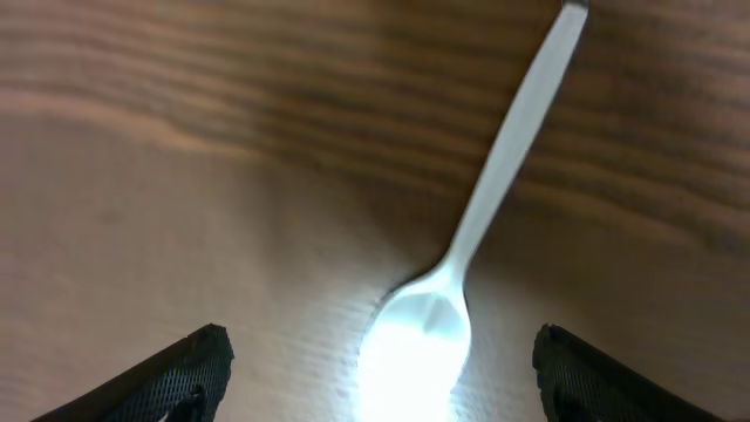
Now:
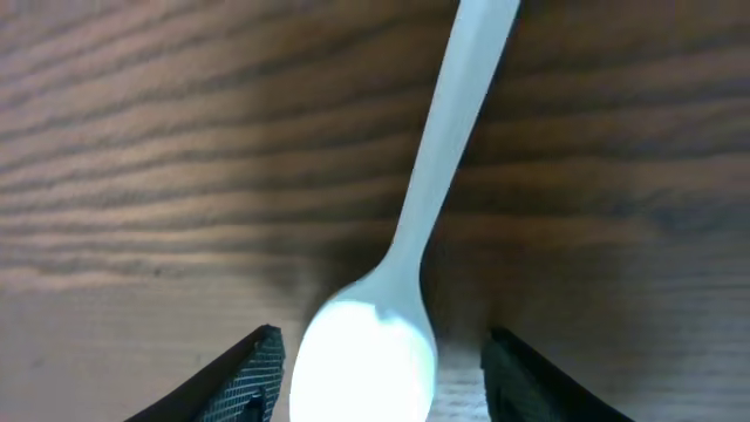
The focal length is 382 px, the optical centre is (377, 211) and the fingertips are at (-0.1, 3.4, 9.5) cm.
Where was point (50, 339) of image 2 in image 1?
[141, 195]
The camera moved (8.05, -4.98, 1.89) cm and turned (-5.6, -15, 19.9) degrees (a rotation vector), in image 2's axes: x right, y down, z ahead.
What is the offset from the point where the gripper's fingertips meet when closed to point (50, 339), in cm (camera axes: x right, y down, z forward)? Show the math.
In image 1: (141, 195)
Lens distortion: small
Corrected for the turn = (141, 195) rotated by (5.6, 15, -19.9) degrees = (262, 218)
Shift in x = 262 - 50 = 212 px
Pixels from centre = 262 - 377 = -115 px
Depth = (focal length × move right - pixels from centre × move ahead) / shift = (382 × 8.05 - (-115) × 1.89) / 212 = (3075.1 - (-217.35)) / 212 = 3292.45 / 212 = 15.5 cm
Right of the camera ≈ -13.4 cm
Down from the camera ≈ 5.3 cm
From the fingertips = (right, down, depth) - fingertips = (-13.4, 5.3, 15.5) - (-0.1, 3.4, 9.5) = (-13.3, 1.9, 6.0) cm
Between the fingers? no
